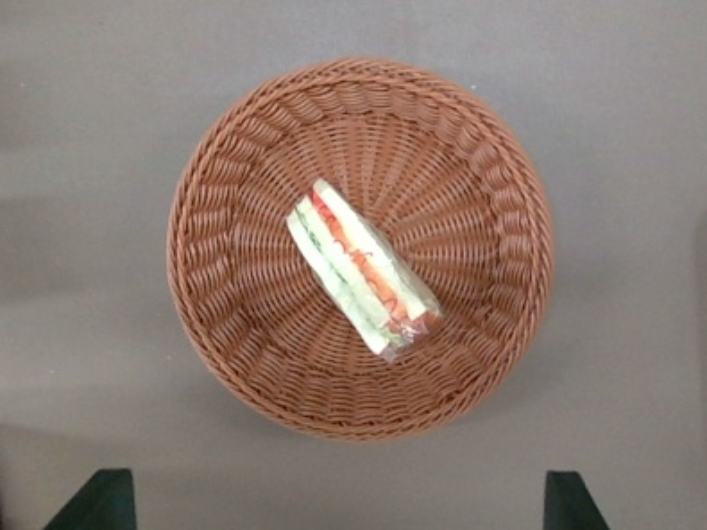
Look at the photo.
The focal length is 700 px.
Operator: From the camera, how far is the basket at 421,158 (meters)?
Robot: 0.554 meters
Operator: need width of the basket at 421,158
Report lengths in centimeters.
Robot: 29.1 centimeters
